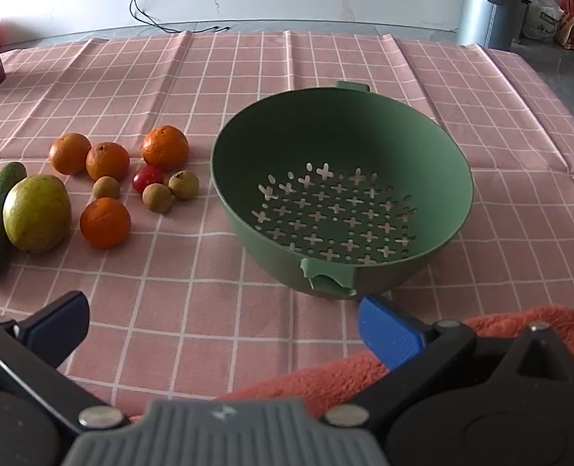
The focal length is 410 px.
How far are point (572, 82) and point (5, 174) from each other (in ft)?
6.784

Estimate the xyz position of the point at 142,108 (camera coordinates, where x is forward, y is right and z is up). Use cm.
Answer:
(46.7, -17.2, 14.9)

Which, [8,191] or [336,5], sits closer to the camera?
[8,191]

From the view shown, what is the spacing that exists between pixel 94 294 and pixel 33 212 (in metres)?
0.083

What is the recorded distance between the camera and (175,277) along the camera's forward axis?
31.6 cm

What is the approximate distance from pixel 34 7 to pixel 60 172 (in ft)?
5.667

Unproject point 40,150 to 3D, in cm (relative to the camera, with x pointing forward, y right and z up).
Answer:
(41.1, -27.9, 9.1)

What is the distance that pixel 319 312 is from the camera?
30.3 centimetres

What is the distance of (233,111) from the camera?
0.467 metres

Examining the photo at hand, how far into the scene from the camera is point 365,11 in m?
1.623

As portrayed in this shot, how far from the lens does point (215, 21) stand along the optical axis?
5.349 feet

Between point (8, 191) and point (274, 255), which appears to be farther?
point (8, 191)

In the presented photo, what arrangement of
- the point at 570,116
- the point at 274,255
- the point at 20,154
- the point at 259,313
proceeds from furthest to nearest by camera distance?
1. the point at 570,116
2. the point at 20,154
3. the point at 259,313
4. the point at 274,255

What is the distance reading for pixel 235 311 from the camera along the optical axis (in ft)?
0.981

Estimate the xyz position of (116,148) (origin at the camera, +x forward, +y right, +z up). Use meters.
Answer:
(0.370, -0.162, 0.080)

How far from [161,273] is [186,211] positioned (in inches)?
2.66

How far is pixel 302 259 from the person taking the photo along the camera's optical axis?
0.234m

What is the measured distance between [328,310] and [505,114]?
391mm

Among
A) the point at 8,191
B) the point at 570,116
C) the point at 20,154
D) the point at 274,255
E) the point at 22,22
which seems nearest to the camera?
the point at 274,255

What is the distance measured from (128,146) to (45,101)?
0.644 feet

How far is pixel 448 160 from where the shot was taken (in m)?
0.314

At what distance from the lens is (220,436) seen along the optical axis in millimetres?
53
